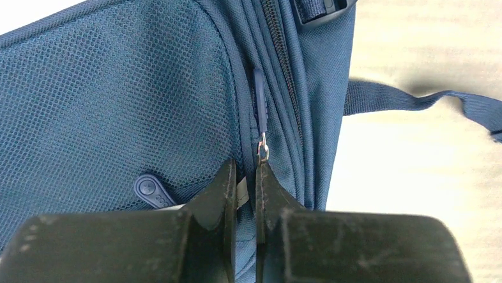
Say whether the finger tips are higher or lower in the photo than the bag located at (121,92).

lower

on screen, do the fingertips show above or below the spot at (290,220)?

above

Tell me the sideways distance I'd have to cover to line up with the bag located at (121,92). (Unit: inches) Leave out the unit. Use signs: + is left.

+2.4

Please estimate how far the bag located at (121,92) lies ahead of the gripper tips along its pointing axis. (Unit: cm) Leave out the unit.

2.1

